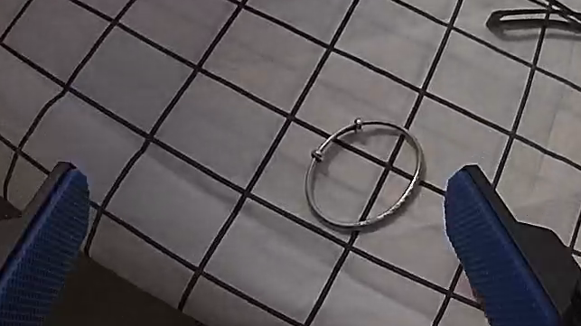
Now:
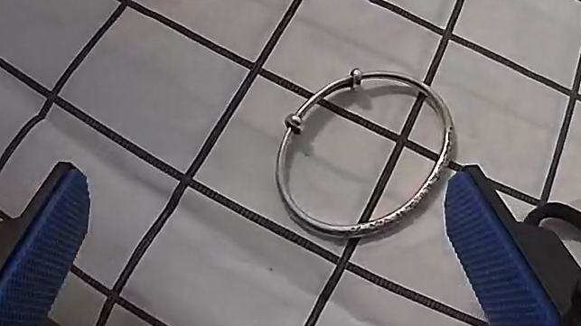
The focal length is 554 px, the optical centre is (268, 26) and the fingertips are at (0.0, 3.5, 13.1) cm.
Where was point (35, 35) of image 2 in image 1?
[132, 93]
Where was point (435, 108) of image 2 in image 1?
[412, 144]
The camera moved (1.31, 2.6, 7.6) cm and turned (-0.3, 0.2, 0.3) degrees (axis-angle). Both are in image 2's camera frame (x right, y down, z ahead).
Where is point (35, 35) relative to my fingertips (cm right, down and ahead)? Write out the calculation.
Same point in image 1: (132, 93)
Lens distortion: too large to triangulate
Estimated depth ≈ 16.6 cm
Right of the camera ≈ -7.5 cm
Down from the camera ≈ 0.3 cm
Offset = (right, down, depth) − fingertips = (-7.5, 0.3, 16.6) − (0.0, 3.5, 13.1) = (-7.5, -3.2, 3.5) cm
Is that point where the fingertips would close? no
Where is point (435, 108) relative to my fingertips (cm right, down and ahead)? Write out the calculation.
Same point in image 1: (412, 144)
Lens distortion: too large to triangulate
Estimated depth ≈ 15.8 cm
Right of the camera ≈ 4.9 cm
Down from the camera ≈ 2.4 cm
Offset = (right, down, depth) − fingertips = (4.9, 2.4, 15.8) − (0.0, 3.5, 13.1) = (4.9, -1.1, 2.7) cm
Is that point where the fingertips would close? no
